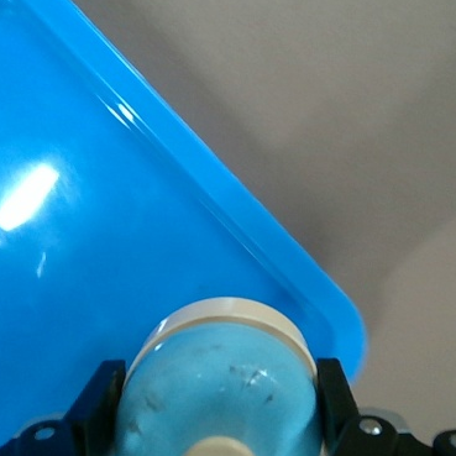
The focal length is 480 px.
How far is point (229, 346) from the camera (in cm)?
12.7
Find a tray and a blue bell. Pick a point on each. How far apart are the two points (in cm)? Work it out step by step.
Tray: at (1, 215), depth ≈ 23.2 cm
Blue bell: at (224, 382), depth ≈ 12.1 cm
Difference across the image ≈ 12.2 cm
Depth difference = 23.2 - 12.1 = 11.1 cm
Total distance = √(difference across the image² + depth difference²) = √(12.2² + 11.1²) = 16.5 cm
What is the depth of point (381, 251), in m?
0.25
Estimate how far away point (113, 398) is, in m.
0.14
